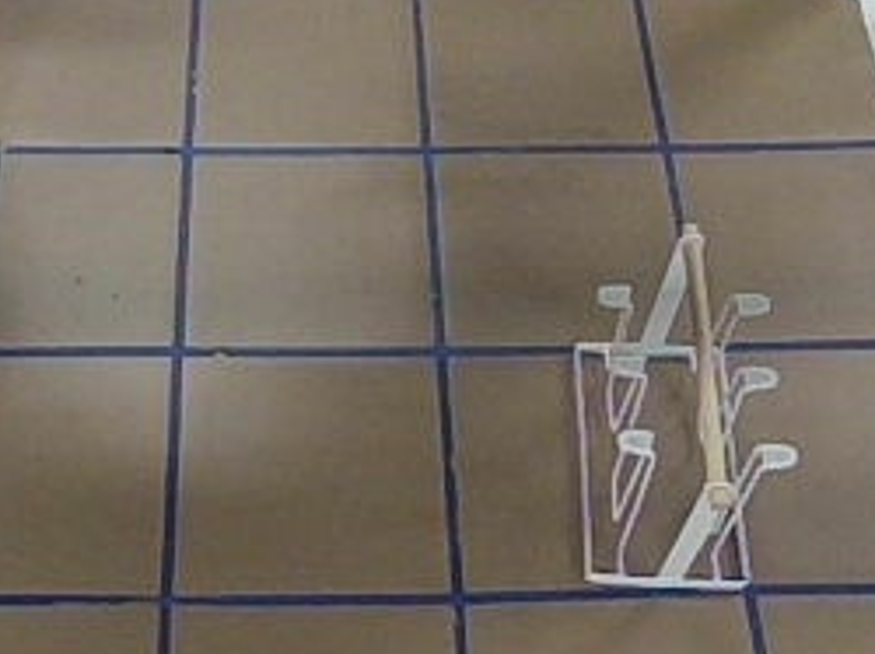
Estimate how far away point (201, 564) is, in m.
1.077
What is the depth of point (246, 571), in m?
1.074
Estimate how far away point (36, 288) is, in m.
1.219
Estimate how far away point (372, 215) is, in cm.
125.6
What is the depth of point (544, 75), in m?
1.347
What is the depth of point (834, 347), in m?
1.178
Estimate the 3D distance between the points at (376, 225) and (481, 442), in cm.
25.2
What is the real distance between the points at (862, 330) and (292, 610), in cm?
58.6
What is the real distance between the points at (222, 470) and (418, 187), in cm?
36.4
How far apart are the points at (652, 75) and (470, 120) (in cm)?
20.3
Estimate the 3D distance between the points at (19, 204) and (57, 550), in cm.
37.5
